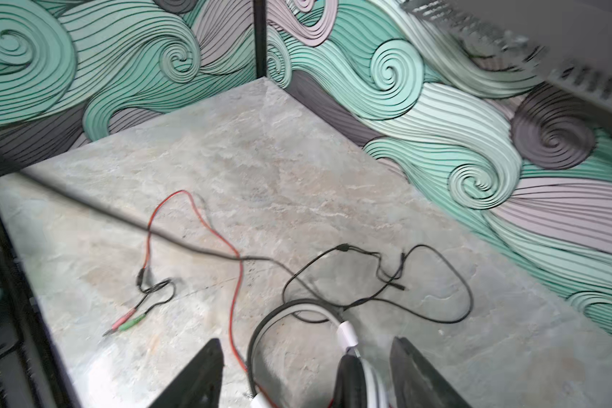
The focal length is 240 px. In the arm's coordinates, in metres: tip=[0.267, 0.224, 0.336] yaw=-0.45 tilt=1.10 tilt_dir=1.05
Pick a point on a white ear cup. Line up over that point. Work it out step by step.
White ear cup: pixel (358, 390)
Spot straight below the gripper: (274, 388)
Gap right in the picture ≈ 0.096 m
Gap up in the picture ≈ -0.006 m
Picture right, in the arm's axes = (cos(yaw), sin(yaw)) = (cos(-0.45), sin(-0.45)) = (0.900, -0.435)
Picture up, in the arm's axes = (-sin(yaw), cos(yaw)) = (0.435, 0.900)
Move = gap right × picture right + gap up × picture up = 0.096 × (0.900, -0.435) + (-0.006) × (0.435, 0.900) = (0.084, -0.047) m
Goal = tip + move = (0.267, 0.224) + (0.084, -0.047) = (0.351, 0.177) m
Length of the move = √(0.084² + (-0.047)²) = 0.096 m
Lined up before moving (within 0.02 m)? 0.096 ≥ 0.02, so no
